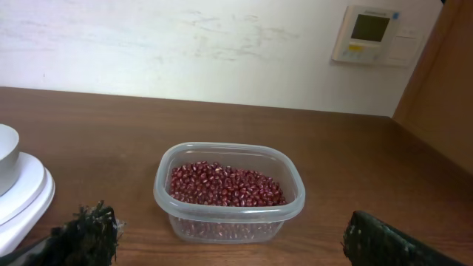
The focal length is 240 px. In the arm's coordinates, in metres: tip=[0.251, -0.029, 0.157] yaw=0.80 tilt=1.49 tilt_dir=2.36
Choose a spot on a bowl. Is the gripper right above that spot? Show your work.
Bowl: pixel (219, 224)
Where the gripper would land: below the picture
Error right in the picture ~ -0.003 m
Error up in the picture ~ 0.100 m
Picture right, in the arm's axes = (cos(yaw), sin(yaw)) = (cos(0.80), sin(0.80)) = (0.697, 0.717)
Picture up, in the arm's axes = (-sin(yaw), cos(yaw)) = (-0.717, 0.697)
Move = error right * picture right + error up * picture up = -0.003 * (0.697, 0.717) + 0.100 * (-0.717, 0.697) = (-0.074, 0.068) m
Target = tip + move = (0.251, -0.029) + (-0.074, 0.068) = (0.177, 0.039) m
Distance to move = sqrt((-0.074)**2 + 0.068**2) = 0.100 m
Lined up (within 0.02 m)? 0.100 >= 0.02, so no
